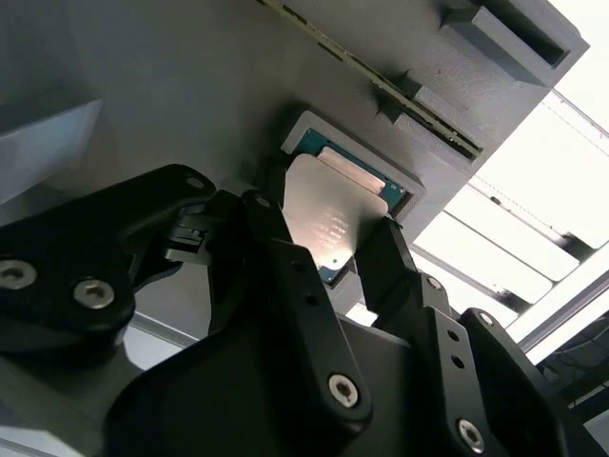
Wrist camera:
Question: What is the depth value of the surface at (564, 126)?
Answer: Somewhere near 153 millimeters.

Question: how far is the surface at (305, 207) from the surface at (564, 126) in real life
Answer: About 112 millimeters, straight-line.

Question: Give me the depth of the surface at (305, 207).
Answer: It's about 147 millimeters away.

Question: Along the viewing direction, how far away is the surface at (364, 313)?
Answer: Its depth is about 194 millimeters.

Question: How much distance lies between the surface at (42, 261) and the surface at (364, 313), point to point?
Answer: Around 155 millimeters.

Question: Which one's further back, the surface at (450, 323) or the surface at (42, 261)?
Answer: I think the surface at (450, 323).

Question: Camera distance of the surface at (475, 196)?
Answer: The depth is 168 millimeters.

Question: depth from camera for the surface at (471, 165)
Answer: It's about 129 millimeters away.

